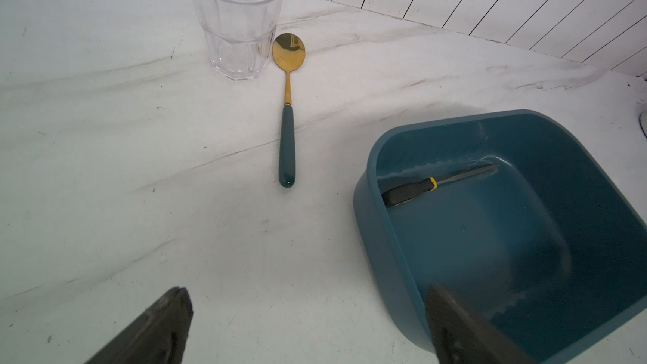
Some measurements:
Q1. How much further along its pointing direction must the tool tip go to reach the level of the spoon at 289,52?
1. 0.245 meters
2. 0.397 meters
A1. 1

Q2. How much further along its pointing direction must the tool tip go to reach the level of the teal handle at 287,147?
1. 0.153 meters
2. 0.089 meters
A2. 1

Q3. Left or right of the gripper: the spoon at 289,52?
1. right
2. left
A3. 2

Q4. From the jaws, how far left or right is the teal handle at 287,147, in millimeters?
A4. 12 millimeters left.

